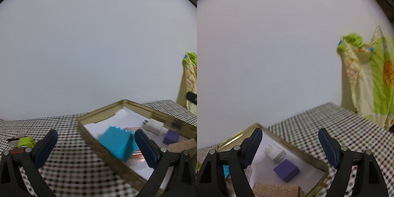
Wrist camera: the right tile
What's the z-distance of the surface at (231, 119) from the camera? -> 0.311 m, roughly.
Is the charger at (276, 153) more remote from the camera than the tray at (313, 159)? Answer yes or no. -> Yes
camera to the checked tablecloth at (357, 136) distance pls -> Estimated at 0.187 m.
